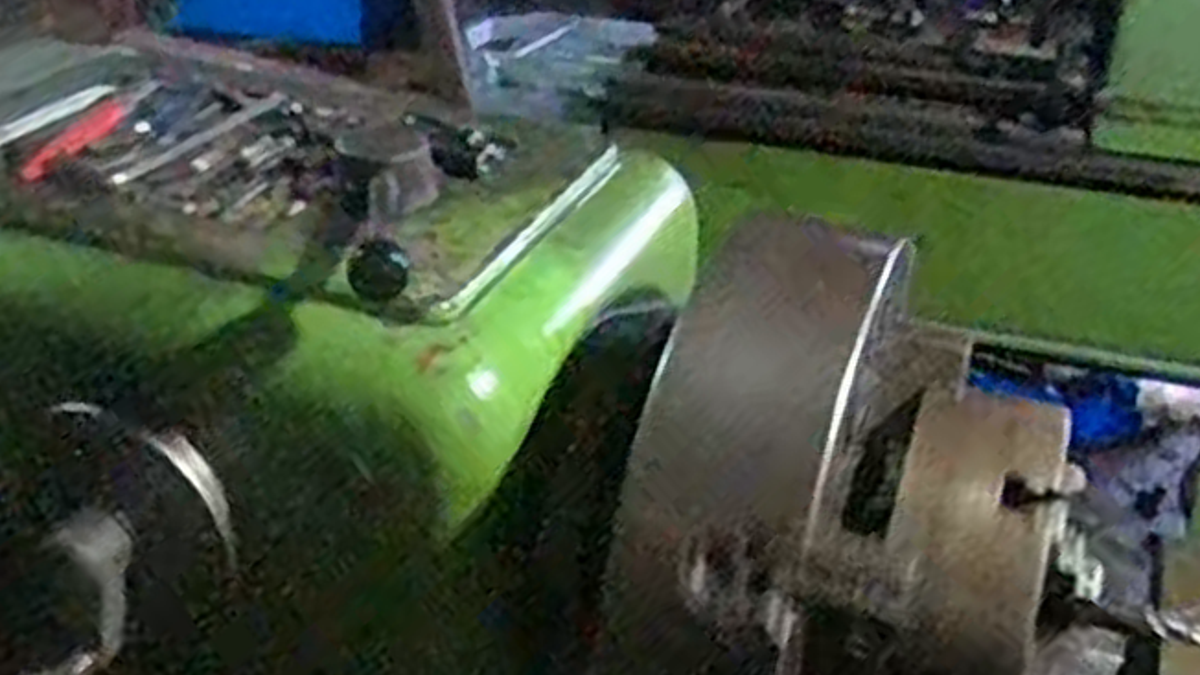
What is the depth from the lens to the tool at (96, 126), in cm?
90.4
